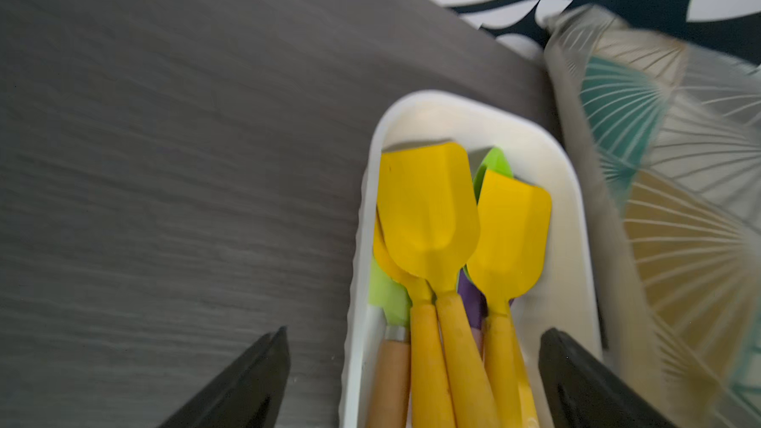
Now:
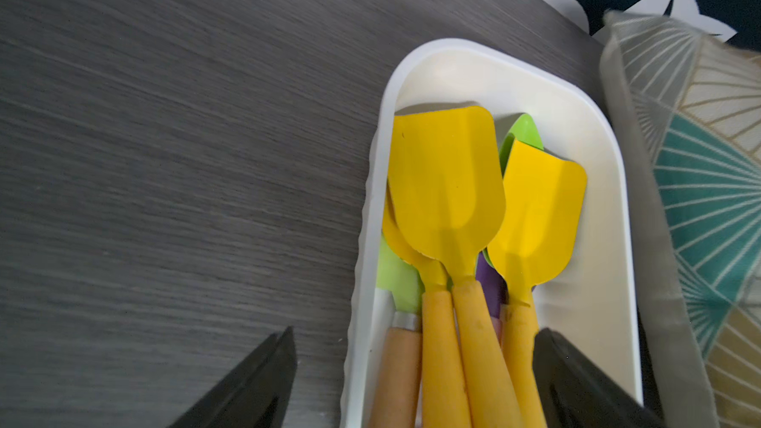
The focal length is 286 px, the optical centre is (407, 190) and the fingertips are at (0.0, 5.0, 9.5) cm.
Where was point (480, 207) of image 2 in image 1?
[459, 230]
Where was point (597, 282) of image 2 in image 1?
[564, 294]
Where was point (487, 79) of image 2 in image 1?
[462, 120]
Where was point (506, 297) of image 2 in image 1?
[486, 310]
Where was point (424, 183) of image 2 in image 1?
[409, 210]
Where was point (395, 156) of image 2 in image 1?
[383, 187]
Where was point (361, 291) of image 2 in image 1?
[356, 307]
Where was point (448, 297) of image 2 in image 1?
[432, 310]
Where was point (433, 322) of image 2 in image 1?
[420, 333]
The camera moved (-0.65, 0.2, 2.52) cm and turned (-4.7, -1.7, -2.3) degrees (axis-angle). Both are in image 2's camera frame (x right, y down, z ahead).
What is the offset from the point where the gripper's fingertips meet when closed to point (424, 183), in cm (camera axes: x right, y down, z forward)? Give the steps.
Match in image 1: (409, 210)
Lens distortion: small
Without the rotation = (409, 210) rotated by (4.7, 1.7, 2.3) degrees = (417, 187)
Shift in x = 417 - 424 = -7 px, too small to triangulate
Depth ≈ 15.9 cm
Right of the camera = (x - centre x) · depth / focal length = (424 - 407) · 15.9 / 286 = 0.9 cm
Down from the camera = (y - centre y) · depth / focal length = (183 - 190) · 15.9 / 286 = -0.4 cm
From the fingertips = (right, down, depth) - fingertips = (0.9, -0.4, 15.9) - (0.0, 5.0, 9.5) = (0.9, -5.4, 6.4) cm
Is that point where the fingertips would close? no
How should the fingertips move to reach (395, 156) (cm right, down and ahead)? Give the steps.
Match in image 1: (383, 187)
Lens distortion: small, but non-square pixels can throw off triangulation
Depth ≈ 15.5 cm
Right of the camera ≈ -0.6 cm
Down from the camera ≈ -1.7 cm
From the fingertips = (right, down, depth) - fingertips = (-0.6, -1.7, 15.5) - (0.0, 5.0, 9.5) = (-0.6, -6.7, 6.0) cm
Is that point where the fingertips would close? no
